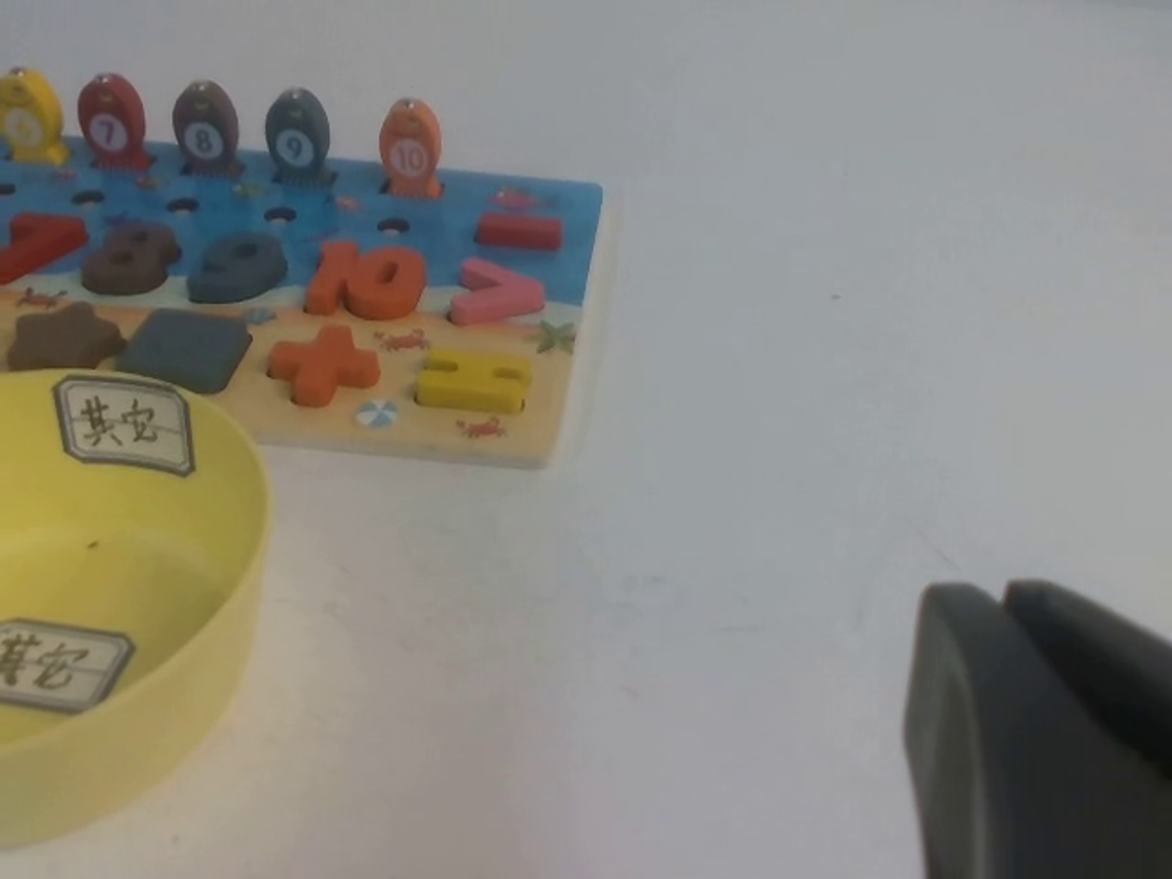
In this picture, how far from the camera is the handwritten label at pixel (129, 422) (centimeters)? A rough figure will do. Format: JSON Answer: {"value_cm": 29}
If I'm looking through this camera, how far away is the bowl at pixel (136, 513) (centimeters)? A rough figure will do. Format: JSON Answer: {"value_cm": 30}
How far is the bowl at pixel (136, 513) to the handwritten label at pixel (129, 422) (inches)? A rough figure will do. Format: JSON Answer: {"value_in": 1}
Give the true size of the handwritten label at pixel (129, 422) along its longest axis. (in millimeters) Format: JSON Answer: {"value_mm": 37}
